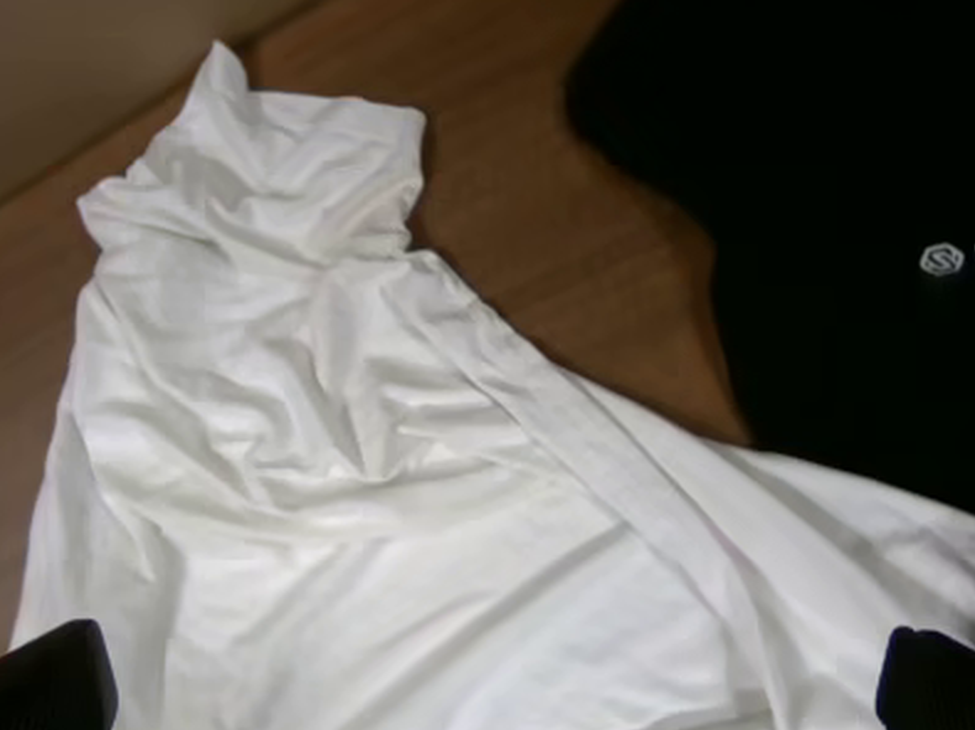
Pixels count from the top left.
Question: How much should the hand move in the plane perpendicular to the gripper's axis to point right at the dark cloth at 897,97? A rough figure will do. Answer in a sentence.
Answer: Adjust 19cm right and 3cm up.

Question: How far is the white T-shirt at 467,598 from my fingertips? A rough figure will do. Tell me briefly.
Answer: About 36cm from the white T-shirt at 467,598.

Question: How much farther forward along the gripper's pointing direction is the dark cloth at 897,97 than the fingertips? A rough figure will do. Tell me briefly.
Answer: 35cm forward.

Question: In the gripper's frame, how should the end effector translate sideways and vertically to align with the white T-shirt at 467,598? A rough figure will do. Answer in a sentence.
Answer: Shift 3cm left and 23cm down.

